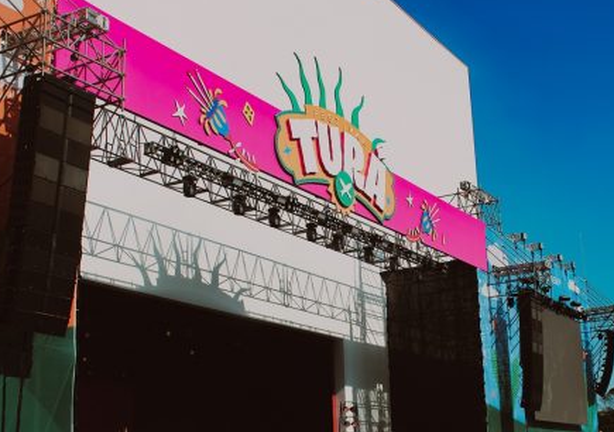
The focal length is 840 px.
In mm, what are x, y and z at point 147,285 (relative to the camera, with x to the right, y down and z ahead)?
(-3254, 1436, 17388)

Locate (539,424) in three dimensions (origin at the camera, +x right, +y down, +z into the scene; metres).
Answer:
(6.99, 6.25, 24.59)

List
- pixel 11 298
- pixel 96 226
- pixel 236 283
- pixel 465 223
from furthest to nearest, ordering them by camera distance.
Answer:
pixel 465 223 → pixel 236 283 → pixel 96 226 → pixel 11 298

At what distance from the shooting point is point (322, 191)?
18043 mm

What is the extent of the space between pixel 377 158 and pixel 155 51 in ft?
23.5

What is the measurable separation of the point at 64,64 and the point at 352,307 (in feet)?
39.8

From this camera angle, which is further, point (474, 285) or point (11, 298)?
point (474, 285)

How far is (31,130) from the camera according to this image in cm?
1118

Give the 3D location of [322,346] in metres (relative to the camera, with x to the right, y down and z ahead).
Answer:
(0.44, 3.67, 23.47)

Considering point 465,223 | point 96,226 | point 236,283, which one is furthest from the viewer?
point 465,223

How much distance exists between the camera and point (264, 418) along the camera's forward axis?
2526cm

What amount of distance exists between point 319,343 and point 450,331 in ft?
12.2

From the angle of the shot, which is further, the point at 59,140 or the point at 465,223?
the point at 465,223

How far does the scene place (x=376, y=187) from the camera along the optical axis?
19.8 m

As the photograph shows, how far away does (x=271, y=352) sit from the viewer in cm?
2484

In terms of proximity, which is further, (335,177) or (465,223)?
(465,223)

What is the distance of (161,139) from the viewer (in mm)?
17044

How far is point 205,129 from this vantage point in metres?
15.3

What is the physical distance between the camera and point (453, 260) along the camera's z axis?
23792 mm

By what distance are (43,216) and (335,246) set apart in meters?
9.08

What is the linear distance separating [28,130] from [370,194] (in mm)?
9792

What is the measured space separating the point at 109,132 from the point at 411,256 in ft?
28.9

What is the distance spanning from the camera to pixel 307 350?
78.3 feet
